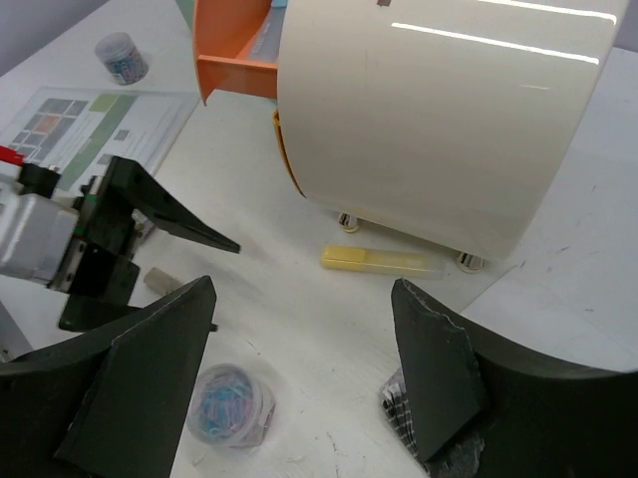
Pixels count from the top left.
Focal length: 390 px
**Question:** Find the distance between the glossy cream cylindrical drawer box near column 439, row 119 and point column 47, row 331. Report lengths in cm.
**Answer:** ~45.4cm

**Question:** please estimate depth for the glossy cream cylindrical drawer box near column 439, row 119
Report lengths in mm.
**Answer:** ~205mm

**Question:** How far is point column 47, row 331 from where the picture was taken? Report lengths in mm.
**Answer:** ~425mm

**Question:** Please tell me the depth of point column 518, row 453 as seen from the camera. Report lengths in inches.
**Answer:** ~2.5in

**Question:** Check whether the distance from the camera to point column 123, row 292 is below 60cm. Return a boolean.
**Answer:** True

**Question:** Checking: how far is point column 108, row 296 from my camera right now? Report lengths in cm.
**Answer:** ~28.4cm

